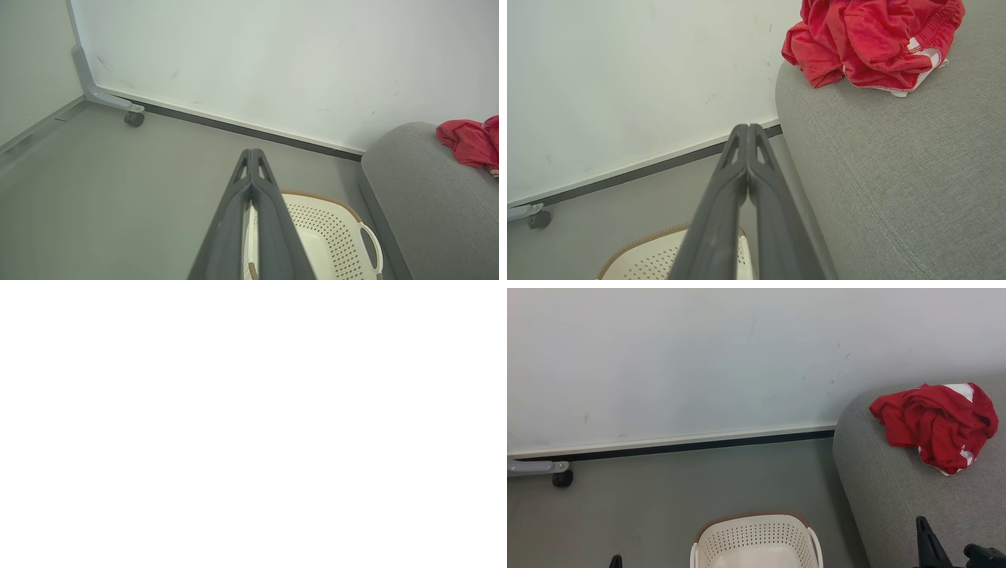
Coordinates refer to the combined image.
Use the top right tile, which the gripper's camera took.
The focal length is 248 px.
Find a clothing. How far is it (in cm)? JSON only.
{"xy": [875, 23], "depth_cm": 26.9}
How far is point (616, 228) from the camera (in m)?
0.724
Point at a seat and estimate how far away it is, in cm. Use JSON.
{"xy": [941, 152], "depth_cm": 22.9}
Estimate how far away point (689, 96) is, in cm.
72.5
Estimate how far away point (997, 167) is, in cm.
19.9
